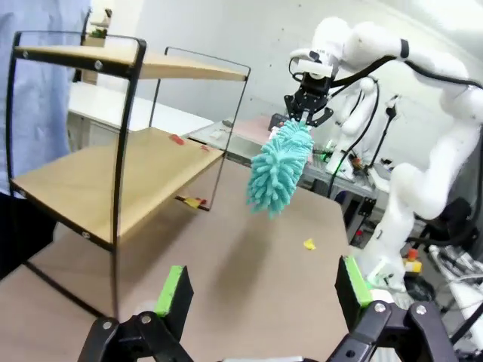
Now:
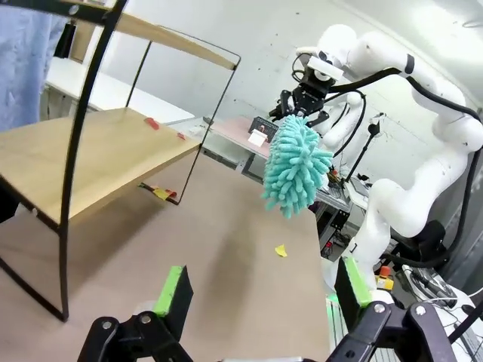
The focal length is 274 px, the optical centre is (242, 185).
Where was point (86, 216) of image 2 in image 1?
[133, 232]
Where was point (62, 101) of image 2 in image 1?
[81, 123]
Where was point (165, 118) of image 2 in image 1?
[186, 129]
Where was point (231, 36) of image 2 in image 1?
[238, 37]
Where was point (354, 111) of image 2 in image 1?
[369, 97]
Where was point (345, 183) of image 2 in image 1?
[368, 170]
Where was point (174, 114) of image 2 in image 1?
[194, 123]
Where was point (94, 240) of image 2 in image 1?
[136, 252]
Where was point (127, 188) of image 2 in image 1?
[164, 204]
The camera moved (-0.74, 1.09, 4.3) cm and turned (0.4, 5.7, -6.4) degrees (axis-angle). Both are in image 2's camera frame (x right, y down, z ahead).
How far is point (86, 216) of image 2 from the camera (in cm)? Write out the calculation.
In image 1: (133, 232)
Lens distortion: too large to triangulate
Estimated depth ≈ 24.2 cm
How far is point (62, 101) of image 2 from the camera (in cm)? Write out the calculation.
In image 1: (81, 123)
Lens distortion: too large to triangulate
Estimated depth ≈ 174.3 cm
